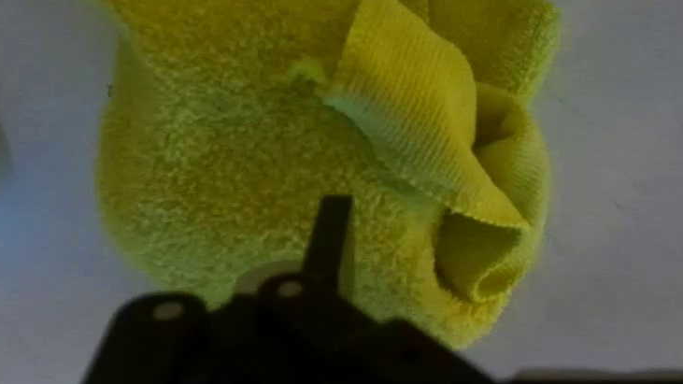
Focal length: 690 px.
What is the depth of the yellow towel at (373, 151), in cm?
19.9
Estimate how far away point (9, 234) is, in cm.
26.7
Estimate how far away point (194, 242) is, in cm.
19.8
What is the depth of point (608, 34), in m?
0.25
